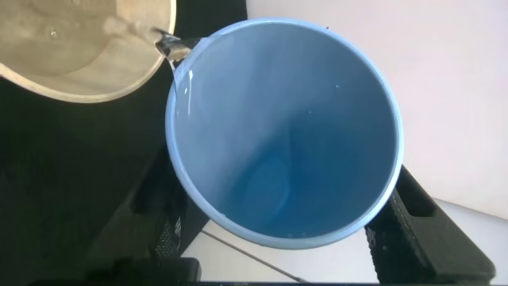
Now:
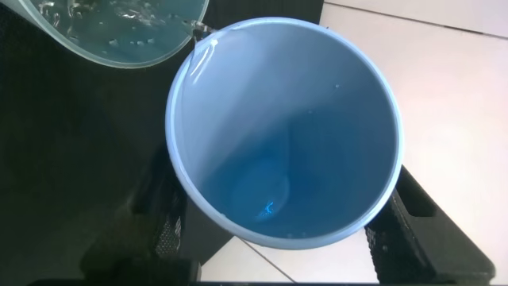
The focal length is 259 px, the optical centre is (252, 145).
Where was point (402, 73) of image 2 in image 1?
out of view
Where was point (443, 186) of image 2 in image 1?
[469, 88]
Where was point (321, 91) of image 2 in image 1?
moved
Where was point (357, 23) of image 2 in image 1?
out of view
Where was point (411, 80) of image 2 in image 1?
out of view
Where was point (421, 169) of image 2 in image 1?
[433, 72]
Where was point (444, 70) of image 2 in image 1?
out of view
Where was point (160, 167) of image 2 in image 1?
on the gripper
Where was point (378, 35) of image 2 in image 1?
out of view
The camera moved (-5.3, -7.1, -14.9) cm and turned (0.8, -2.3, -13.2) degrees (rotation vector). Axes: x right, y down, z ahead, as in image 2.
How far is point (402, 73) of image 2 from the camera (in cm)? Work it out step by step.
In image 1: out of view, so can't triangulate
Depth by eye ≈ 39.7 cm
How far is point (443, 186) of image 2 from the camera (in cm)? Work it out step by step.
In image 1: (469, 88)
Lens distortion: small
Corrected for the turn = (469, 88) rotated by (-0.8, 2.3, 13.2) degrees = (494, 144)
Disparity in x = 494 − 443 = 51 px
Pixels from centre = 494 − 252 = 242 px
Depth = (focal length × move right − pixels from centre × move ahead) / disparity = (259 × (-5.3) − 242 × (-14.9)) / 51 = (-1372.7 − (-3605.8)) / 51 = 2233.1 / 51 = 43.8 cm
